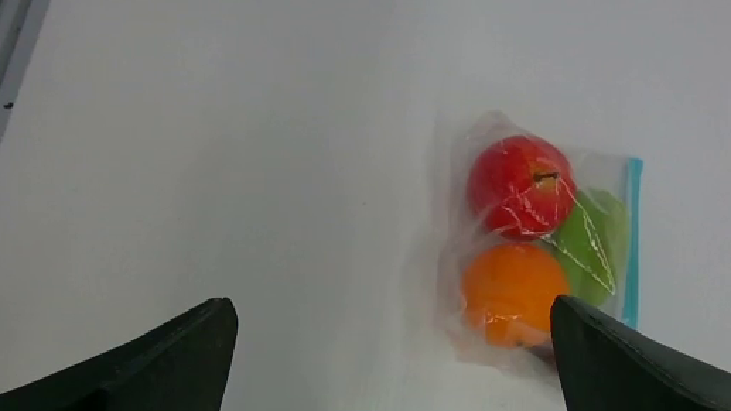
[INFO] the orange ball at pixel [513, 281] range from camera: 37.3 centimeters.
[INFO] the teal zip strip depth estimate: 48.1 centimeters.
[INFO] the red ball at pixel [519, 180] - width: 7.8 centimeters.
[INFO] the orange ball at pixel [513, 281] grip opening: 7.0 centimeters.
[INFO] camera range to the red ball at pixel [519, 180]: 38.2 centimeters.
